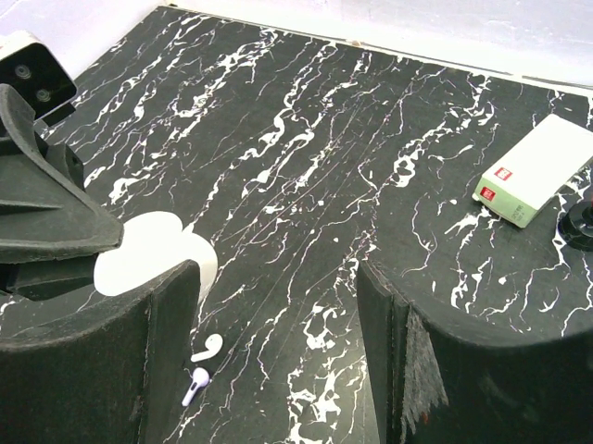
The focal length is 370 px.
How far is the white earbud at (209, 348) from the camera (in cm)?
32.5
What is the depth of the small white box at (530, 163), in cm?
33.4
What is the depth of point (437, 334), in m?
0.070
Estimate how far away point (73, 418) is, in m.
0.065
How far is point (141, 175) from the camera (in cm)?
46.8
